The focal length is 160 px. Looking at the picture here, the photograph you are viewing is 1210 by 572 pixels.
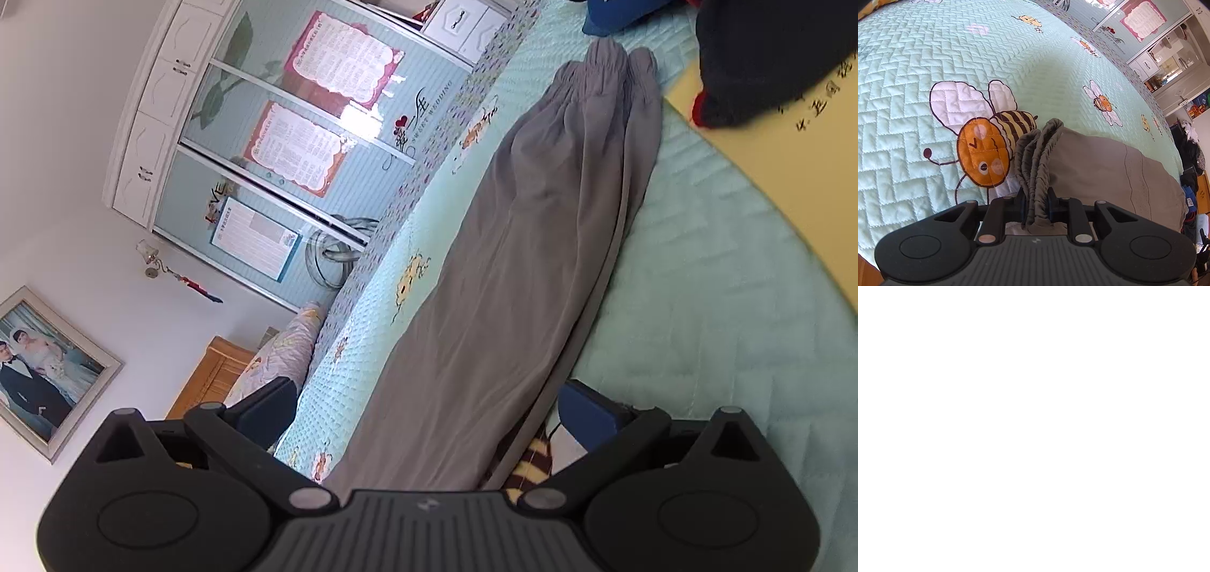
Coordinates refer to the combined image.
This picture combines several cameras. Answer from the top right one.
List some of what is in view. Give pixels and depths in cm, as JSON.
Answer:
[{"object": "bunched waistband", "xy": [1034, 158], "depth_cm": 15.3}, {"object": "bed", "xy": [913, 87], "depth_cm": 13.0}]

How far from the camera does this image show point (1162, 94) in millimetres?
2453

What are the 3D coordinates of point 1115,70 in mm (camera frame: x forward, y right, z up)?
(672, 390, 401)

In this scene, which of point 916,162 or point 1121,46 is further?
point 1121,46

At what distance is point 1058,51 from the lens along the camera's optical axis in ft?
1.249

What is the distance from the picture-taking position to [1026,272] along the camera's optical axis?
0.143ft

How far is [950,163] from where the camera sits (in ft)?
0.421

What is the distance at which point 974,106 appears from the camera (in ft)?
0.545

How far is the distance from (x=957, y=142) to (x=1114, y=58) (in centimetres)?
122.1

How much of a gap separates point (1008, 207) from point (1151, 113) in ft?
3.280

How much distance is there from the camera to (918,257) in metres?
0.041

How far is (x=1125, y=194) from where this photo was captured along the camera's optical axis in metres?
0.242

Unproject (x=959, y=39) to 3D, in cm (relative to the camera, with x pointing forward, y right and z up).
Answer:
(20.1, -12.6, 18.5)

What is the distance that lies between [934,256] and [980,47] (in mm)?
281

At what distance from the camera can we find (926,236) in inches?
2.10

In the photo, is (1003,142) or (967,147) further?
(1003,142)

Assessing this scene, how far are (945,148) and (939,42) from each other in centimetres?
18.3

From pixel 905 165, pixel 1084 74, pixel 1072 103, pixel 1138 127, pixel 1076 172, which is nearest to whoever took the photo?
pixel 905 165
